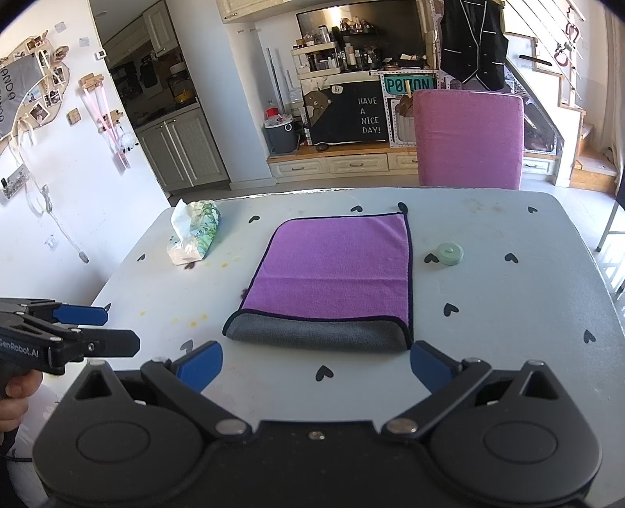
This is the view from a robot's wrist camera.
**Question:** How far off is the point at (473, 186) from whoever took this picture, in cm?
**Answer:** 176.9 centimetres.

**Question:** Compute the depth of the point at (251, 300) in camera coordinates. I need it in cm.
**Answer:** 52.4 centimetres.

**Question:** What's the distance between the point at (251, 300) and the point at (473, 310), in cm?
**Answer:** 38.5 centimetres.

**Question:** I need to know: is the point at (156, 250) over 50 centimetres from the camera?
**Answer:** Yes.

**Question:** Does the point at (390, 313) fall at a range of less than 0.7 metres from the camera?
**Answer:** Yes.

